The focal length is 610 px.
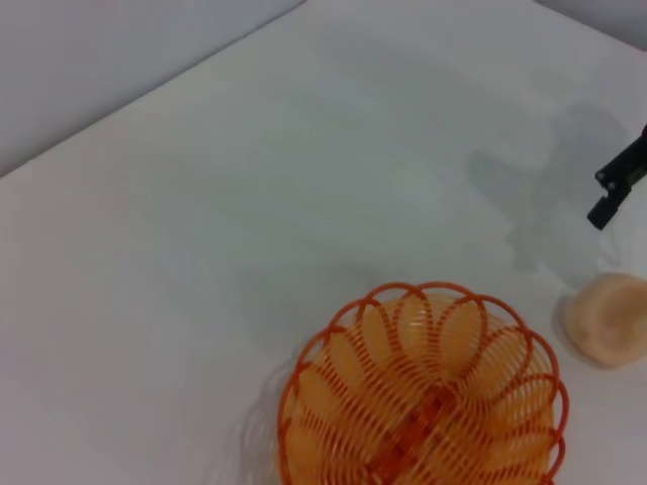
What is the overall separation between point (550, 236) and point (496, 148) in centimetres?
10.7

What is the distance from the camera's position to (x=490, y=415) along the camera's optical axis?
356 millimetres

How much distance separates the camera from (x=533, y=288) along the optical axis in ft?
1.478

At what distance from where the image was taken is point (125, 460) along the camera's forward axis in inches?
12.25

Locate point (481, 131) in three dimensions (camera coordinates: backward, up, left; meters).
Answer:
(-0.569, 0.104, -0.152)

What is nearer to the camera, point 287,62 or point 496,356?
point 496,356

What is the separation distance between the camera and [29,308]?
356 millimetres

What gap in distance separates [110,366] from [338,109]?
0.307 meters

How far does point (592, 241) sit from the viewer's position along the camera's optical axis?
1.640 ft

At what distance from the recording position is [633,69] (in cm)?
72.1

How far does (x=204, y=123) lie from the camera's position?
0.496m

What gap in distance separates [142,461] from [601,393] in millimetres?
286

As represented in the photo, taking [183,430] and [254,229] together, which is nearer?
[183,430]

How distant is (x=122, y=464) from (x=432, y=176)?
12.79 inches

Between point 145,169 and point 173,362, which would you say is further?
point 145,169

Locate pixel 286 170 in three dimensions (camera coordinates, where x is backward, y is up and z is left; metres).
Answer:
(-0.479, 0.058, 0.024)

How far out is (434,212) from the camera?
0.482 m

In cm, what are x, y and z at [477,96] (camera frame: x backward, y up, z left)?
(-61.0, 14.7, -15.8)

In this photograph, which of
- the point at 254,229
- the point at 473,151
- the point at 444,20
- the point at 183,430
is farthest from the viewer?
the point at 444,20

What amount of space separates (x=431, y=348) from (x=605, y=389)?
12.3 cm

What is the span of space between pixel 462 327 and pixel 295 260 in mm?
118

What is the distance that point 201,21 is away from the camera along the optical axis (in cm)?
52.7

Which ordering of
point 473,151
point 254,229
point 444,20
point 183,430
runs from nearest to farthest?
point 183,430 < point 254,229 < point 473,151 < point 444,20
